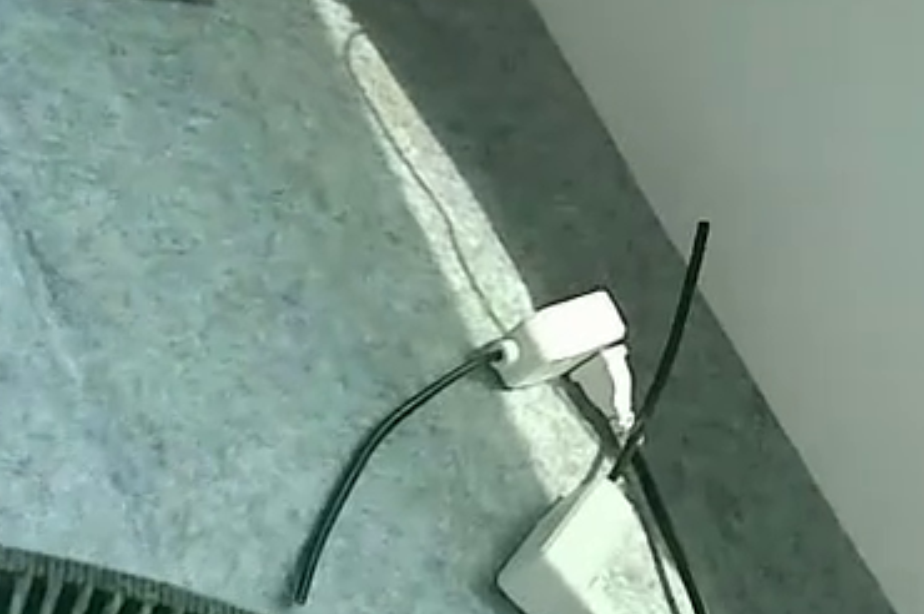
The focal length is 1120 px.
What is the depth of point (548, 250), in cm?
49.0
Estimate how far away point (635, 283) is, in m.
0.508
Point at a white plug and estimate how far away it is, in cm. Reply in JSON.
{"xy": [568, 333], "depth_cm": 44.9}
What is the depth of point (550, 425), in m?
0.451
